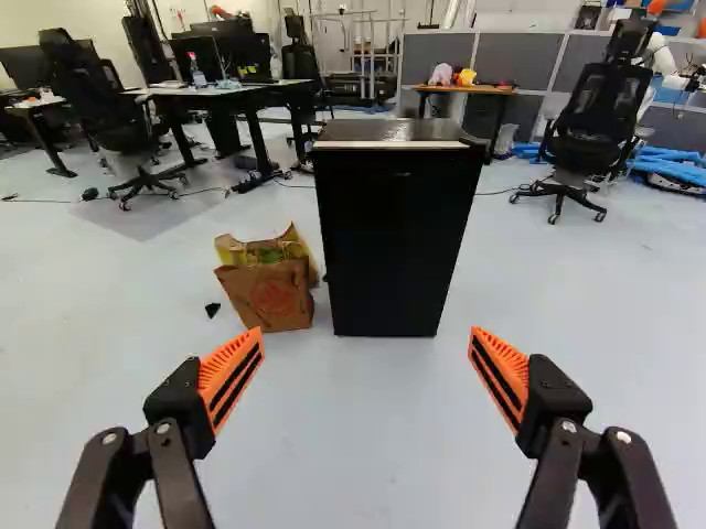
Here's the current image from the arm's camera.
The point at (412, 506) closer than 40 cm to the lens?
no
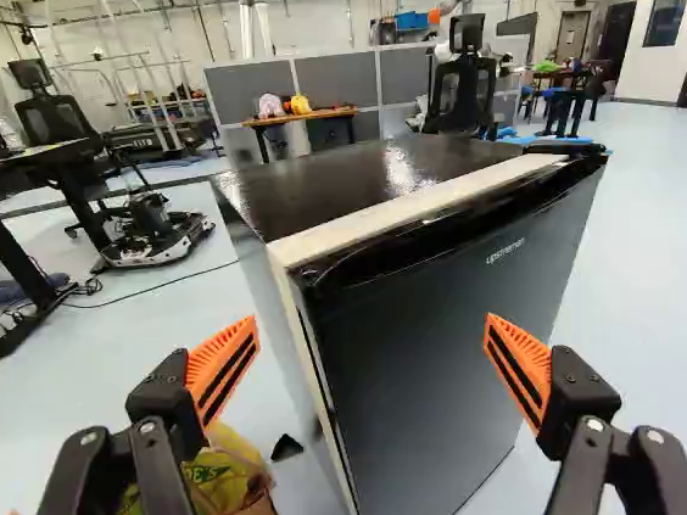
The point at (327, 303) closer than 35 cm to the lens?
yes
